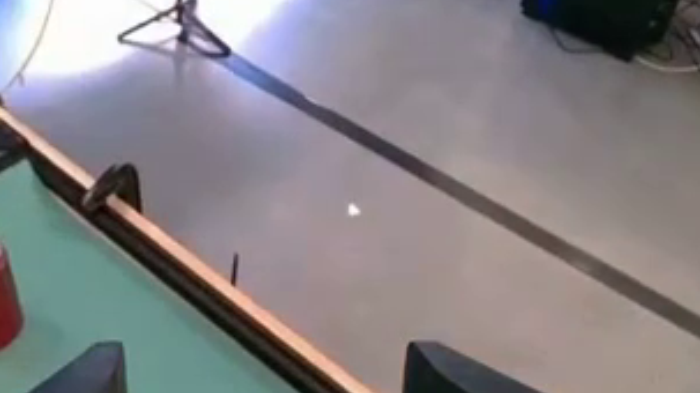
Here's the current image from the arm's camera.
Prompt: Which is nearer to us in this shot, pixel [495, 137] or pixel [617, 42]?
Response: pixel [495, 137]

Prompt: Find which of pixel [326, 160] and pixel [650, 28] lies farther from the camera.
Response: pixel [650, 28]

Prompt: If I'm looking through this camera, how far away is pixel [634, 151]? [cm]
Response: 254 cm

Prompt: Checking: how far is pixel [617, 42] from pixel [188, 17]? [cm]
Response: 157 cm

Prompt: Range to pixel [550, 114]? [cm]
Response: 263 cm

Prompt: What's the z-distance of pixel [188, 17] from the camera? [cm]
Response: 281 cm

